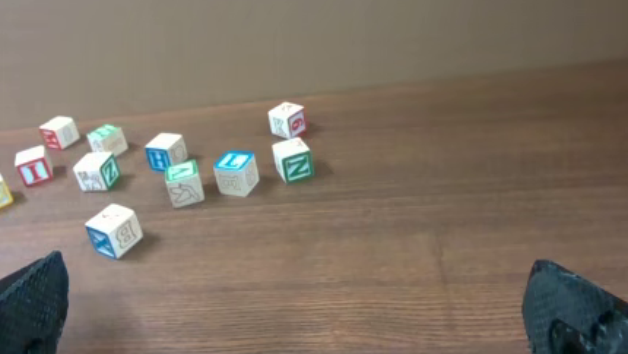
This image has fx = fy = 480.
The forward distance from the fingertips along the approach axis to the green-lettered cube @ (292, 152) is 12.6 in.
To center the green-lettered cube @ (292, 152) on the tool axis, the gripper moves 0.2 in left and 6.1 in down.
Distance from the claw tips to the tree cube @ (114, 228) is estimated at 13.0 in.
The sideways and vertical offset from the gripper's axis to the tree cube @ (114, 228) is 5.9 in left and 7.0 in down.
